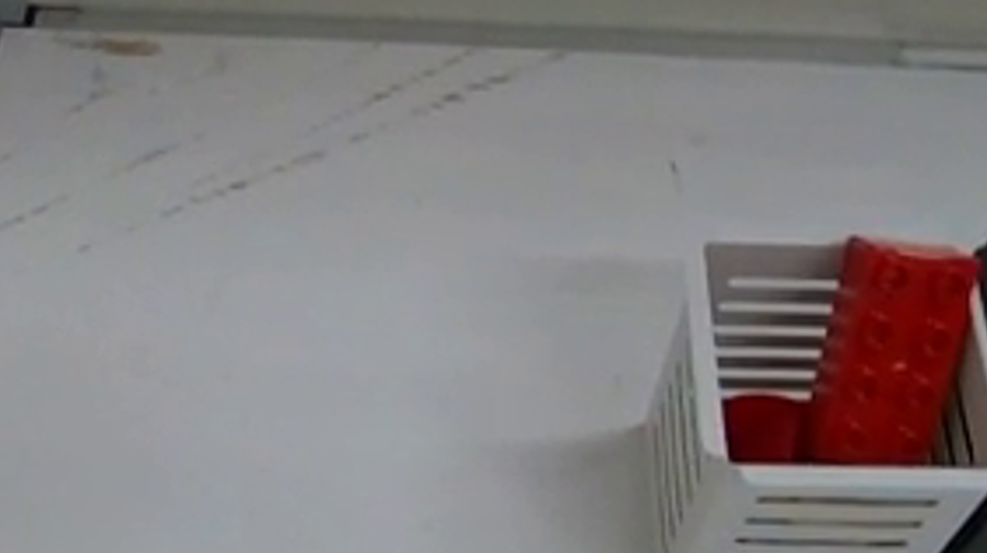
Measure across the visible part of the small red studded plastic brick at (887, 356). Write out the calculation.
Actual size ≈ 3.7 cm
Edge pixels: (828, 343), (958, 372)
Size in pixels = √((958 - 828)² + (372 - 343)²) = 133 px
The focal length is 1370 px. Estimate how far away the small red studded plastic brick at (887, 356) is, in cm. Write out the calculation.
Distance from the camera = focal length × actual size / size in pixels = 1370 × 3.7 / 133 = 38.1 cm
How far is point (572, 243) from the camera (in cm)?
53.8
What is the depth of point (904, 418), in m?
0.394
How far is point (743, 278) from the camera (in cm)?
41.6
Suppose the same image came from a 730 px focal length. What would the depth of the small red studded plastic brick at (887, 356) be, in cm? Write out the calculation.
Distance from the camera = focal length × actual size / size in pixels = 730 × 3.7 / 133 = 20.3 cm
